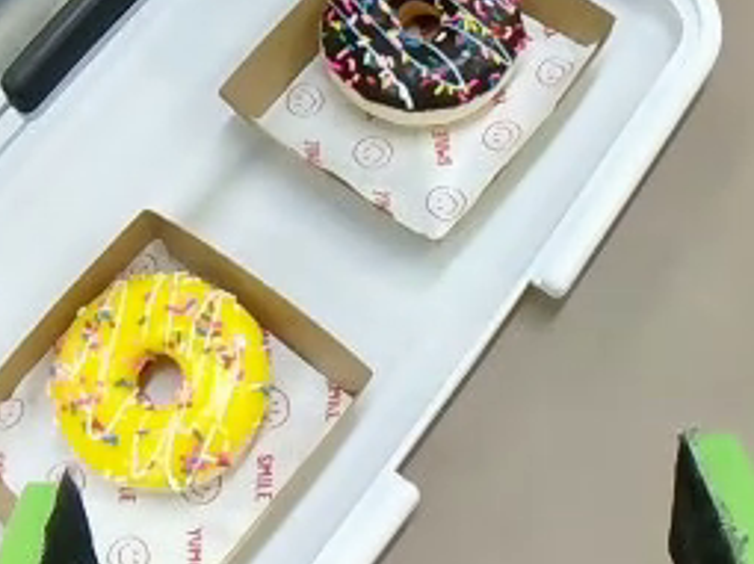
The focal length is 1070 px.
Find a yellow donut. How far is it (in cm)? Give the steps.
Position in the image: (143, 447)
Edge pixels: (159, 276), (159, 488)
Span in the image = 488 - 276 = 212 px
Real span ≈ 8.9 cm
Distance from the camera = focal length × real span / span in the image = 1070 × 8.9 / 212 = 44.9 cm
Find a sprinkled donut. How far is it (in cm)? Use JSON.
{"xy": [421, 28], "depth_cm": 51.2}
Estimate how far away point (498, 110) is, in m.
0.492
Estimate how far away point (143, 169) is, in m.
0.507
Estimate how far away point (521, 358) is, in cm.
45.4
